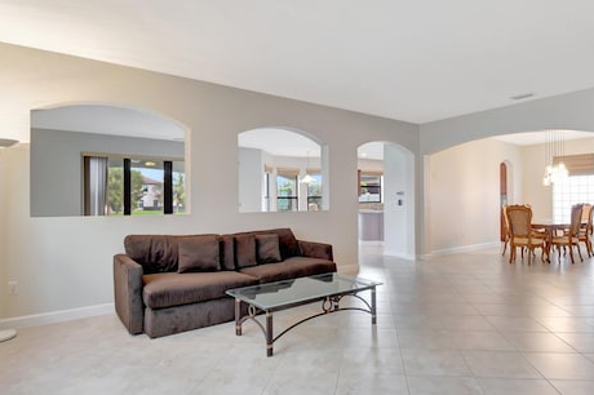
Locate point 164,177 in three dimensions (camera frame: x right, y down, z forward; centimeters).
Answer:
(-284, -44, 851)

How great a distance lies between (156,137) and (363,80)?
514 cm

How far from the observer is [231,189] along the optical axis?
471 cm

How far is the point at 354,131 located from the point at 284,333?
12.3 feet

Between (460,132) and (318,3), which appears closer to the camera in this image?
(318,3)

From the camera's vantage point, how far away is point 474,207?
26.2 ft

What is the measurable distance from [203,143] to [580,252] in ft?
23.8

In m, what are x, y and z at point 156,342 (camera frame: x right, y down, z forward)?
(-1.10, 1.16, 3.10)

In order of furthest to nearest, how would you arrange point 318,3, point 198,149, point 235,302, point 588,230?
1. point 588,230
2. point 198,149
3. point 235,302
4. point 318,3

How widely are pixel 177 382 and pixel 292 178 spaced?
9202 millimetres

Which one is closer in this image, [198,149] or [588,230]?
[198,149]

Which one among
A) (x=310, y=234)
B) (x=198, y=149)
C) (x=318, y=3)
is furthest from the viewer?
(x=310, y=234)

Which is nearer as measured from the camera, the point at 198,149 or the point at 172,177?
the point at 198,149

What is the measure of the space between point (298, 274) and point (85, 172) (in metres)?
5.44

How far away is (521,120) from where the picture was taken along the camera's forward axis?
5249mm

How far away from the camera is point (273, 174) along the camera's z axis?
35.3 feet

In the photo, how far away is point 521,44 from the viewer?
3224 millimetres

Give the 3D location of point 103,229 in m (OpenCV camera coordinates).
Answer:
(-1.92, 0.32, 4.00)

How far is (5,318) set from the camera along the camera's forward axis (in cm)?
360

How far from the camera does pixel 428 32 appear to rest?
308 centimetres

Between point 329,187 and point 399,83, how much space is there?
1.83 m

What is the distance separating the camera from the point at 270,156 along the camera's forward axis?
10551 mm

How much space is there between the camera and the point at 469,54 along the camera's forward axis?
351cm
